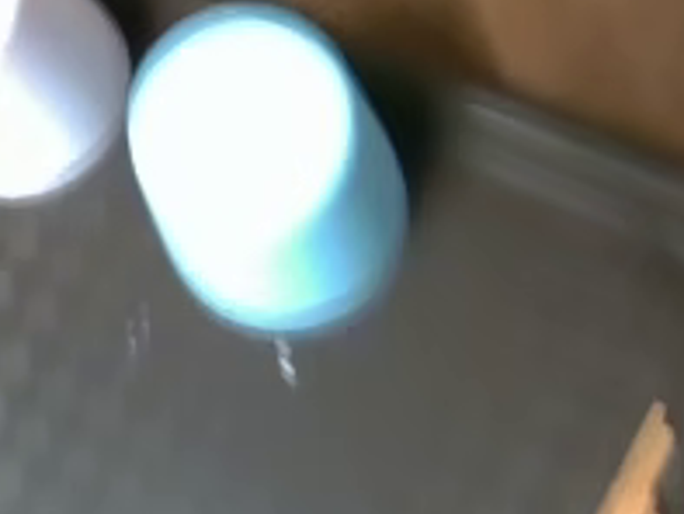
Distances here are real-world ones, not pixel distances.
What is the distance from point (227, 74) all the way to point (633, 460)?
15.4cm

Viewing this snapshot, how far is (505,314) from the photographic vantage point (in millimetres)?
348

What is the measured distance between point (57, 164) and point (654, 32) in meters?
0.185

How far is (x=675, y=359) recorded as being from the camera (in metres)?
0.341

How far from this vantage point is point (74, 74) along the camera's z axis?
328 millimetres

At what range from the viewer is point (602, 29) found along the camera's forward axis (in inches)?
14.47

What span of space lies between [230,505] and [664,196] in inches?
5.99

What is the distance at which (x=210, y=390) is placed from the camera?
0.350 m

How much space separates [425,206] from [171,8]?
0.107 m

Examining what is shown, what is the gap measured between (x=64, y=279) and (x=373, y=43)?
0.125 m

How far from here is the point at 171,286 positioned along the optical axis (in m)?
0.358

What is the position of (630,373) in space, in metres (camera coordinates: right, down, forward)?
(0.076, 0.032, 0.341)

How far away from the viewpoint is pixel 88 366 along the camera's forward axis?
0.354 meters

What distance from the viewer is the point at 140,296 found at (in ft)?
1.175

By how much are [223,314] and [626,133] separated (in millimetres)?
130

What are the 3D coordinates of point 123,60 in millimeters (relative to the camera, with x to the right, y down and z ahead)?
(-71, -64, 362)

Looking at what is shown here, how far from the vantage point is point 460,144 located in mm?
360

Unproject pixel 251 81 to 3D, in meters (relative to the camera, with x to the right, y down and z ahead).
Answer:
(-0.023, -0.043, 0.282)
